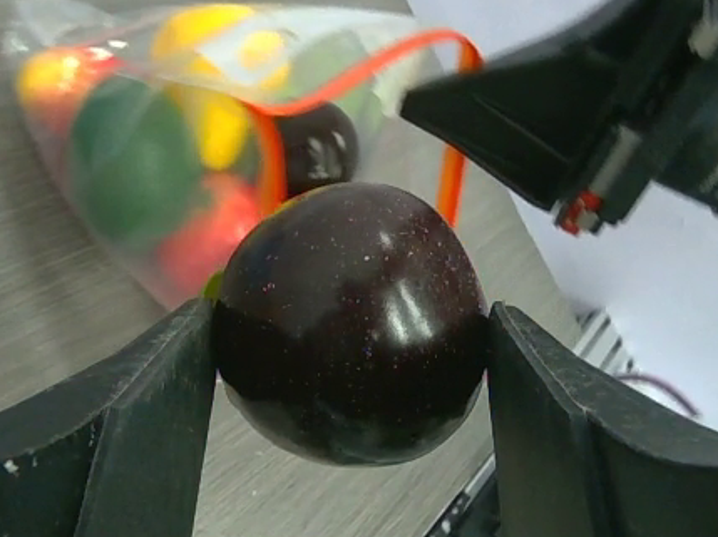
Prompt: What's the range from the camera to the point at (x=156, y=221)?
Response: 33.9 centimeters

Prompt: Judge whether the dark fruit at pixel (x=353, y=325) lies more than 8.2 centimeters away from the camera. Yes or no? If it isn't there, say 'N/A'.
Response: Yes

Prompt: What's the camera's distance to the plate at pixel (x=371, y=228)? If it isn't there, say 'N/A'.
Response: N/A

Prompt: How far is it from the point at (x=24, y=94) over to the point at (x=399, y=388)?
Response: 30.3 centimeters

